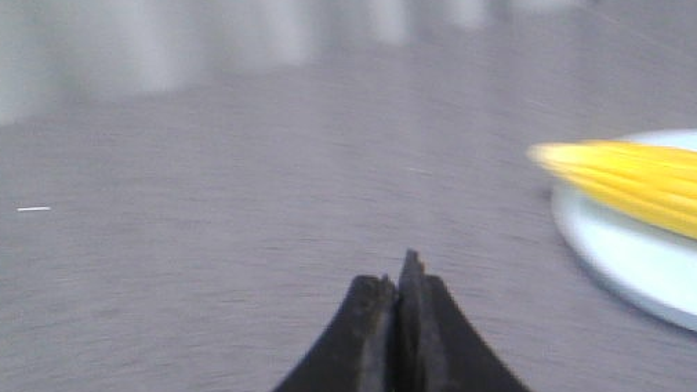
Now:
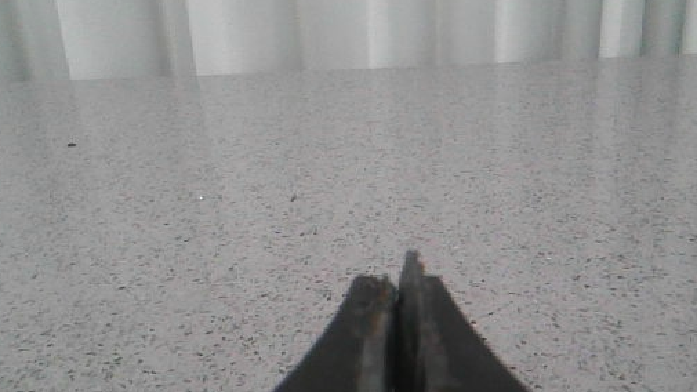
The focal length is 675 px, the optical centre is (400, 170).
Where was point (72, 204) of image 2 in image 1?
out of view
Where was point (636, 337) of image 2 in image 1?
out of view
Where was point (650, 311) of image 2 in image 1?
out of view
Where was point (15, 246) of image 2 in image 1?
out of view
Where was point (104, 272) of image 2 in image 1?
out of view
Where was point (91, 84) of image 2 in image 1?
out of view
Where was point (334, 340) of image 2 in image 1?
on the gripper
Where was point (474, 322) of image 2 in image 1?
out of view
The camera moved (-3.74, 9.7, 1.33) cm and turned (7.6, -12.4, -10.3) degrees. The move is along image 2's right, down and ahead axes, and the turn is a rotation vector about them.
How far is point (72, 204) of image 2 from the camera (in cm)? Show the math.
In image 1: out of view, so can't triangulate
Depth ≈ 40.7 cm
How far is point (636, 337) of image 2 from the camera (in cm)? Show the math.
In image 1: out of view, so can't triangulate
Depth ≈ 26.3 cm
